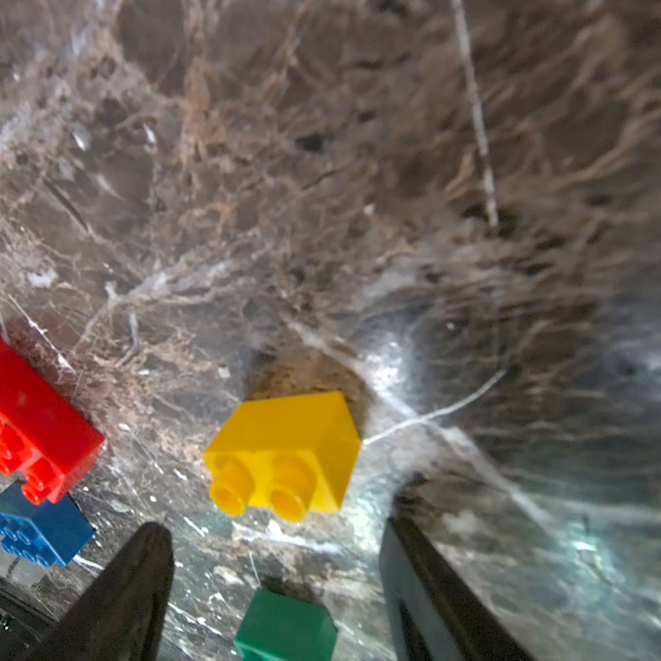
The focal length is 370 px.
Test: the yellow brick at pixel 283,453 width greater than 1.8 centimeters?
=> yes
Camera-wise, the dark green brick at pixel 283,627 or the yellow brick at pixel 283,453, which is closer?
=> yellow brick
